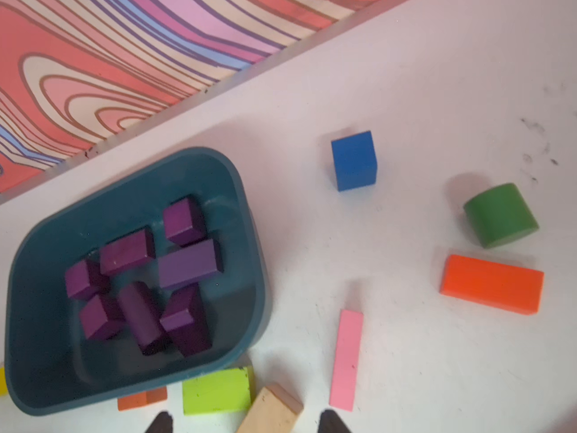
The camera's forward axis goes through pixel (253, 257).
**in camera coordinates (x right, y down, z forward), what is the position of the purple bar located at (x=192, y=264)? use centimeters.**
(-4.8, 0.6, 27.7)

